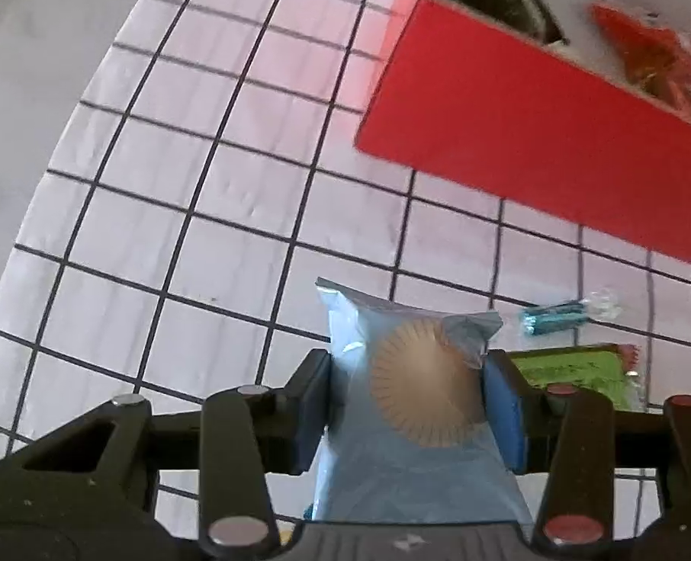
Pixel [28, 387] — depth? 201 millimetres
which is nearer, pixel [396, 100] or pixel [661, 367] Pixel [396, 100]
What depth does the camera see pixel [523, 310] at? 246 millimetres
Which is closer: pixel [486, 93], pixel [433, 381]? Pixel [433, 381]
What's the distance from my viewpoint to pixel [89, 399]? 206 millimetres
